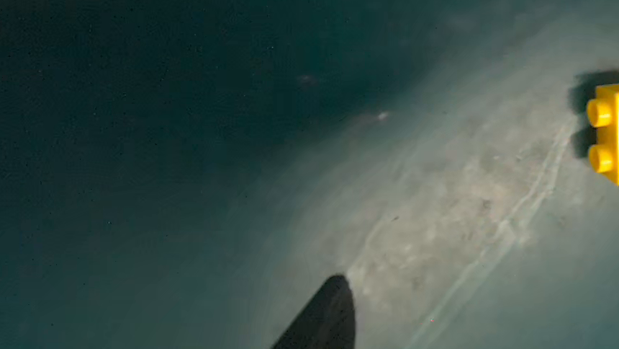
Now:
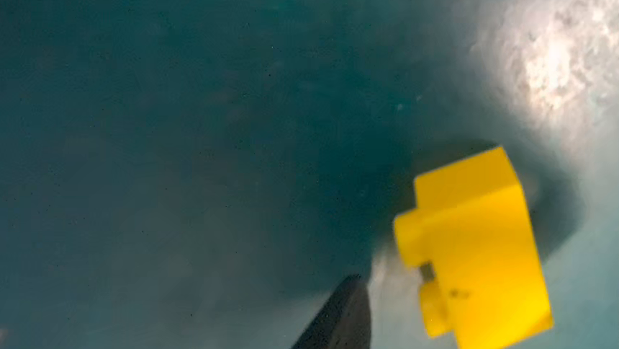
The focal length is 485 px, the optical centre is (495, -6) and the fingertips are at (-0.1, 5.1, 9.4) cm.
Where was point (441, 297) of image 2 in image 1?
[615, 141]
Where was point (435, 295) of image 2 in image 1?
[610, 141]
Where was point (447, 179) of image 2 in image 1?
[617, 86]
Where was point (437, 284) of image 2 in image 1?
[613, 134]
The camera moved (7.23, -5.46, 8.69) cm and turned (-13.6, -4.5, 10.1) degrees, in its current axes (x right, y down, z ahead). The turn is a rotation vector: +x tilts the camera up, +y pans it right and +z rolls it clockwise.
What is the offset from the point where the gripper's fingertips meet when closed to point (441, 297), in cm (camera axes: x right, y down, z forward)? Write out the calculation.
In image 1: (615, 141)
Lens distortion: small
Without the rotation = (615, 141) rotated by (13.6, 4.5, -10.1) degrees = (665, -2)
Parallax in y = -2 - 297 = -299 px
Pixels from centre = -2 - (-6) = 4 px
Depth = (focal length * move down - pixels from centre * move ahead) / parallax = (485 * (-5.46) - 4 * 8.69) / (-299) = (-2648.1 - 34.76) / (-299) = -2682.86 / (-299) = 9.0 cm
Right of the camera ~ -1.0 cm
Down from the camera ~ 5.2 cm
Offset = (right, down, depth) - fingertips = (-1.0, 5.2, 9.0) - (-0.1, 5.1, 9.4) = (-0.9, 0.1, -0.4) cm
Would the fingertips close on that exact spot? yes
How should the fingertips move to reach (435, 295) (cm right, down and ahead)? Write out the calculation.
In image 1: (610, 141)
Lens distortion: small
Without the rotation = (610, 141) rotated by (13.6, 4.5, -10.1) degrees = (660, -1)
Parallax in y = -1 - 295 = -296 px
Pixels from centre = -1 - (-6) = 5 px
Depth = (focal length * move down - pixels from centre * move ahead) / parallax = (485 * (-5.46) - 5 * 8.69) / (-296) = (-2648.1 - 43.45) / (-296) = -2691.55 / (-296) = 9.1 cm
Right of the camera ~ -1.1 cm
Down from the camera ~ 5.2 cm
Offset = (right, down, depth) - fingertips = (-1.1, 5.2, 9.1) - (-0.1, 5.1, 9.4) = (-1.0, 0.1, -0.3) cm
Would the fingertips close on that exact spot? yes
